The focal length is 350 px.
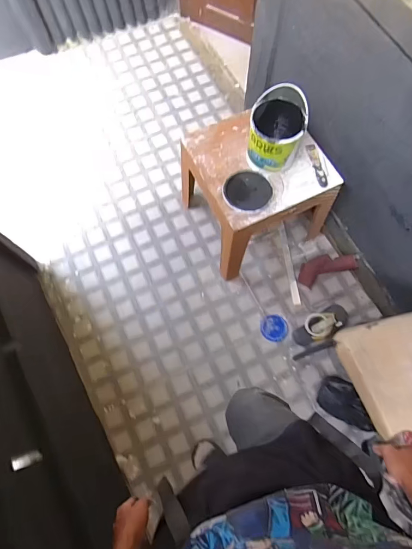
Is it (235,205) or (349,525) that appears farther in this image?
(235,205)

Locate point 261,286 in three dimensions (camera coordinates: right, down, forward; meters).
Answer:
(0.250, 0.055, 1.586)

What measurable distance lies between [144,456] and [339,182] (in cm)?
125.2

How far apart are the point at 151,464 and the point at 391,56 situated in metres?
1.561

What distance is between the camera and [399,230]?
4.069ft

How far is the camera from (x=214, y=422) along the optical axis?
1.399 meters

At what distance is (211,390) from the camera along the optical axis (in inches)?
56.63

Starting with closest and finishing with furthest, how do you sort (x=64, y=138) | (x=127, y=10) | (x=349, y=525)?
(x=349, y=525)
(x=64, y=138)
(x=127, y=10)

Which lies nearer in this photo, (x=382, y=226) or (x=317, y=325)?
(x=382, y=226)

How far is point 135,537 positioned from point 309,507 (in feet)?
1.201

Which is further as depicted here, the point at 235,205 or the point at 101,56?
the point at 101,56

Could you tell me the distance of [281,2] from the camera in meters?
1.273

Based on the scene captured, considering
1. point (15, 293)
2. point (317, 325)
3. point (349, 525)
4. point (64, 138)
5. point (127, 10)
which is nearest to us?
point (349, 525)

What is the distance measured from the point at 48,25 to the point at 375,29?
1.850 meters

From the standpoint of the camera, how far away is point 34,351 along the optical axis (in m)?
1.101

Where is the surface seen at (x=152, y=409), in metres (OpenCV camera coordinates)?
(-0.218, 0.549, 1.420)

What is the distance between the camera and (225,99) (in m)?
1.959

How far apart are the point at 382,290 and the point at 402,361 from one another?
1.748 ft

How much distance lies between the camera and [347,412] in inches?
52.52

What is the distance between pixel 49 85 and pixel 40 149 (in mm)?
561

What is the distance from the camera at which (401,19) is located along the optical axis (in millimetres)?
887

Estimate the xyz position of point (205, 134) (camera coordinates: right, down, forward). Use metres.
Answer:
(-0.003, -0.537, 1.341)

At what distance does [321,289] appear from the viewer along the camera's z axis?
5.092ft
